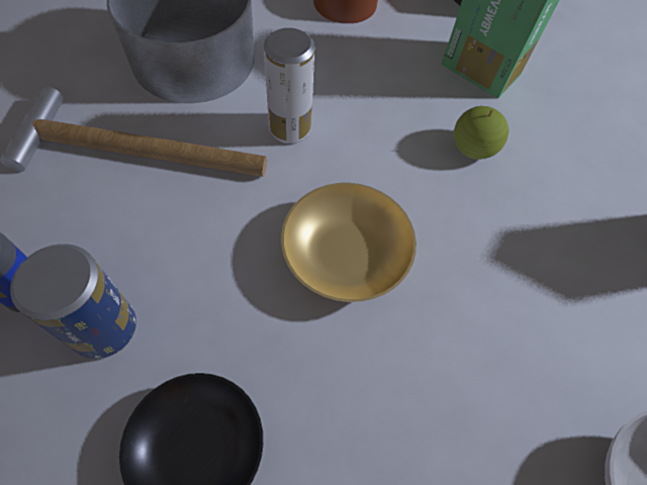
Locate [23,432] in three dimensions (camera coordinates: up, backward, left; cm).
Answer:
(-17.2, -45.6, 27.1)

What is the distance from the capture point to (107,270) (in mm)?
534

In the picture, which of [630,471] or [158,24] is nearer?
[630,471]

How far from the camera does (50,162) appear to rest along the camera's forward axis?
23.41 inches

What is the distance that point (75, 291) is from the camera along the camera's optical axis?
393 millimetres

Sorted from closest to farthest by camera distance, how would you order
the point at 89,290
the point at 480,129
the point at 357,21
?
the point at 89,290
the point at 480,129
the point at 357,21

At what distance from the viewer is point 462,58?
0.674m

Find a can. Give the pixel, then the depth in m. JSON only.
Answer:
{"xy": [74, 300], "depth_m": 0.390}

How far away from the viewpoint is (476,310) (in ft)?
1.755

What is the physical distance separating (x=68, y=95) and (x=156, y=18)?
0.164 meters

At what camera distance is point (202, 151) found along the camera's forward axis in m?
0.583

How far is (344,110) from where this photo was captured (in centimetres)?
65.7

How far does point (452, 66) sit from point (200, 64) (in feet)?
1.113

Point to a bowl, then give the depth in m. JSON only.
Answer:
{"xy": [192, 434], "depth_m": 0.459}

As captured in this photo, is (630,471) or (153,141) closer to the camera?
(630,471)

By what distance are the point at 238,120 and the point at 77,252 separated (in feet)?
0.972

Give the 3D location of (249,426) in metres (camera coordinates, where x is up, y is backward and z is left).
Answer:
(-0.167, -0.455, 0.067)

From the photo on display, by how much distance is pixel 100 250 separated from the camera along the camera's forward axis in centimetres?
54.5

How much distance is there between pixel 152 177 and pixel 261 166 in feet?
0.430
